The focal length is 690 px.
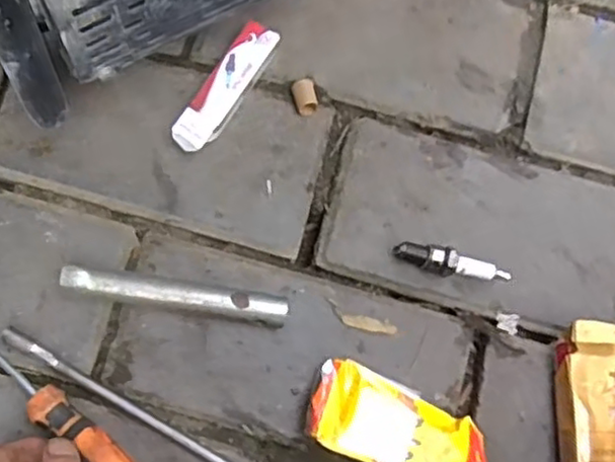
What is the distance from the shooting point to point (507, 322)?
513 millimetres

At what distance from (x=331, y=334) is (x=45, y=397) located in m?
0.20

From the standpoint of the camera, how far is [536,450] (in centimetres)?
49.0

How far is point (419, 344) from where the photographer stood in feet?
1.62

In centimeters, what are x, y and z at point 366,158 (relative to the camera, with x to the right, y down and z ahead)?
(3.9, -5.1, 52.3)

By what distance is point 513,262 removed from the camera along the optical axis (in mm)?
524

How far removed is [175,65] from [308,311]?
209mm

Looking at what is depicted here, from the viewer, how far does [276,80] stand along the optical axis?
1.745 feet

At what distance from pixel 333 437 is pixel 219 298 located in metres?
0.12

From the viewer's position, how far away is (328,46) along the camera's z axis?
1.783 feet

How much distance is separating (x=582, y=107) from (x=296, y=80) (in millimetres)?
211

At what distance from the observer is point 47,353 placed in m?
0.43

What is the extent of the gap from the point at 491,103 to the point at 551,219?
0.10 m

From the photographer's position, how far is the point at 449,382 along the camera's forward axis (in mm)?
492

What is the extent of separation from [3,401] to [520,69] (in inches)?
17.53

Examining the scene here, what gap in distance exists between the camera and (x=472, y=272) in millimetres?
502

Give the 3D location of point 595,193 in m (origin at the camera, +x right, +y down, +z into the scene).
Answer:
(0.201, -0.024, 0.552)

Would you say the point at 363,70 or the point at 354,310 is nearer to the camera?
the point at 354,310

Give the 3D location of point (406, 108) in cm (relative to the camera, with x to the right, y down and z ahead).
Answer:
(6.9, -8.8, 54.3)
